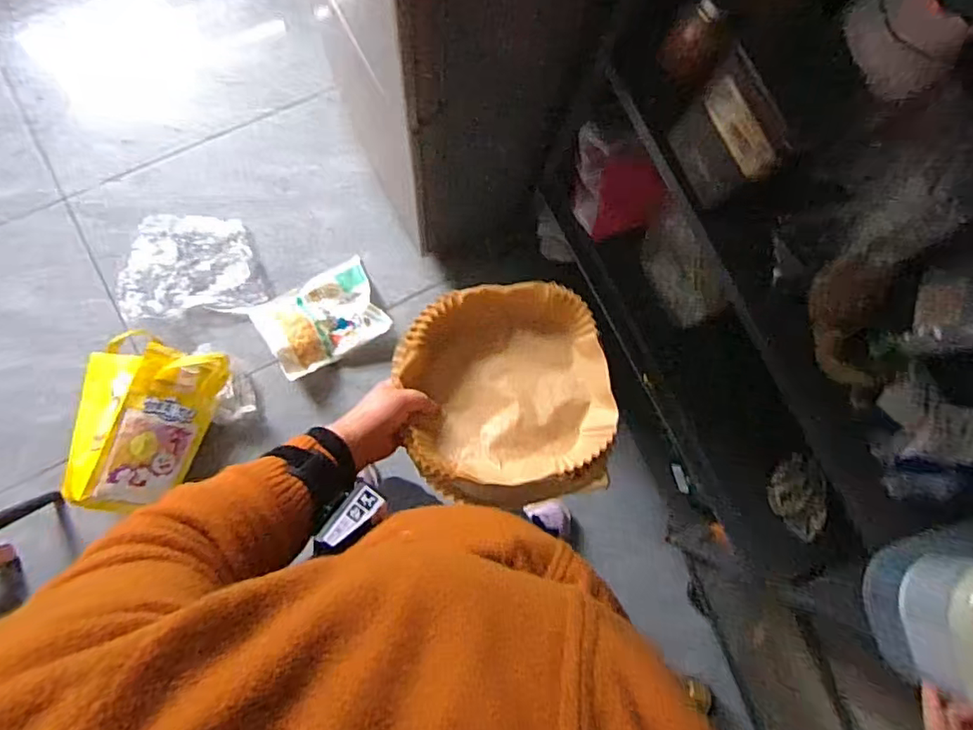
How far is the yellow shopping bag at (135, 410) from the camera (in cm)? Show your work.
Edges: (142, 330), (91, 510)
Physical size ≈ 41.7 cm
Size in the image = sqrt((142 - 91)^2 + (510 - 330)^2) = 187 px
Focal length ≈ 550 px
Distance = focal length * physical size / size in the image = 550 * 41.7 / 187 = 122.6 cm
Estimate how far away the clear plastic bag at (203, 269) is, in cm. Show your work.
Edges: (116, 281), (269, 281)
Physical size ≈ 37.5 cm
Size in the image = 269 - 116 = 153 px
Distance = focal length * physical size / size in the image = 550 * 37.5 / 153 = 134.8 cm
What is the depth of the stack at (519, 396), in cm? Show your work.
Edges: (506, 284), (506, 510)
Physical size ≈ 24.5 cm
Size in the image = 510 - 284 = 226 px
Distance = focal length * physical size / size in the image = 550 * 24.5 / 226 = 59.6 cm
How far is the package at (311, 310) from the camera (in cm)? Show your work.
Edges: (262, 339), (371, 283)
Physical size ≈ 30.3 cm
Size in the image = sqrt((371 - 262)^2 + (339 - 283)^2) = 123 px
Distance = focal length * physical size / size in the image = 550 * 30.3 / 123 = 135.5 cm
